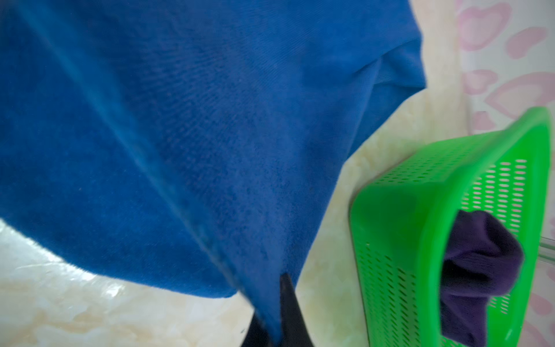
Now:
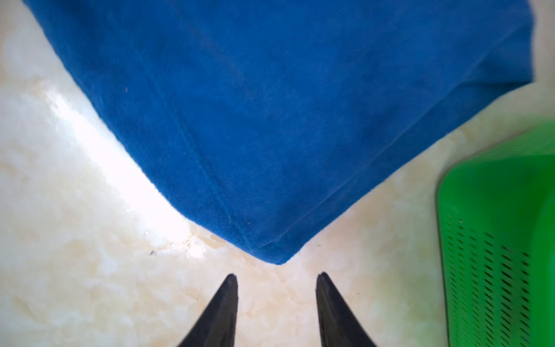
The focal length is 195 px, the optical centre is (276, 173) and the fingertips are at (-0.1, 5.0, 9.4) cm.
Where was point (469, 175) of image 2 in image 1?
[372, 201]
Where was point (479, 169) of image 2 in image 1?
[378, 195]
